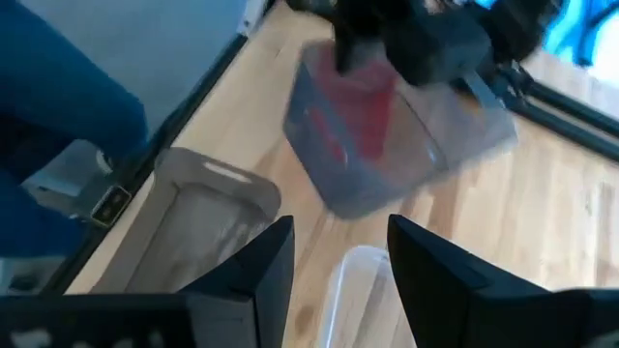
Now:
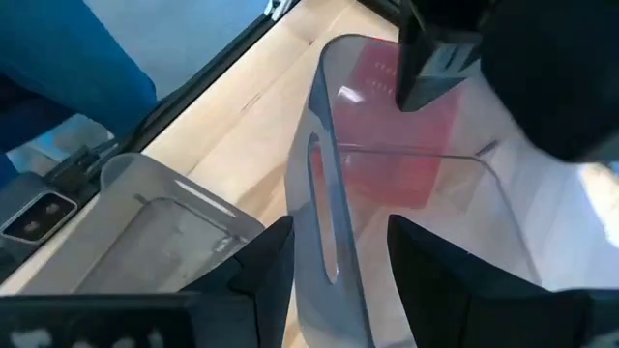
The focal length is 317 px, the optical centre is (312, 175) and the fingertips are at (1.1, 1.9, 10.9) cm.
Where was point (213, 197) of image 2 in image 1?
[233, 169]
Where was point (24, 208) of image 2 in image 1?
[103, 198]
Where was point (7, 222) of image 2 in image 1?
[94, 209]
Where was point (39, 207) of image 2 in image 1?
[111, 197]
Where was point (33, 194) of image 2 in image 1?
[105, 188]
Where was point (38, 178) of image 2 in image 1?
[103, 177]
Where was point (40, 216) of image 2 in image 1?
[111, 204]
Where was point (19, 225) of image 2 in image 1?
[101, 211]
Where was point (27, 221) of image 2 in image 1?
[104, 208]
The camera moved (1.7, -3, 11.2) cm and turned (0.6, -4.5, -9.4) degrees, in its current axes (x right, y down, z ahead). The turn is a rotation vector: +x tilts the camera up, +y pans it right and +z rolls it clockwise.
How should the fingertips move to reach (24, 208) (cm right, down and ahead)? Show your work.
Same point in image 1: (103, 198)
Lens distortion: small
Without the rotation = (103, 198) rotated by (-0.6, 4.5, 9.4) degrees = (136, 169)
Parallax in x = 136 - 24 = 112 px
Pixels from centre = 136 - 312 = -176 px
Depth = (focal length * move right - pixels from centre * move ahead) / parallax = (317 * 1.7 - (-176) * 11.2) / 112 = (538.9 - (-1971.2)) / 112 = 2510.1 / 112 = 22.4 cm
Right of the camera ≈ -20.6 cm
Down from the camera ≈ 2.4 cm
Offset = (right, down, depth) - fingertips = (-20.6, 2.4, 22.4) - (1.1, 1.9, 10.9) = (-21.7, 0.5, 11.5) cm
Would closing now pinch that exact spot? no
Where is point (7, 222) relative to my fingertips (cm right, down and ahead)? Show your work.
Same point in image 1: (94, 209)
Lens distortion: small
Without the rotation = (94, 209) rotated by (-0.6, 4.5, 9.4) degrees = (126, 178)
Parallax in x = 126 - 7 = 119 px
Pixels from centre = 126 - 312 = -186 px
Depth = (focal length * move right - pixels from centre * move ahead) / parallax = (317 * 1.7 - (-186) * 11.2) / 119 = (538.9 - (-2083.2)) / 119 = 2622.1 / 119 = 22.0 cm
Right of the camera ≈ -21.5 cm
Down from the camera ≈ 3.4 cm
Offset = (right, down, depth) - fingertips = (-21.5, 3.4, 22.0) - (1.1, 1.9, 10.9) = (-22.6, 1.5, 11.1) cm
Would closing now pinch that exact spot? no
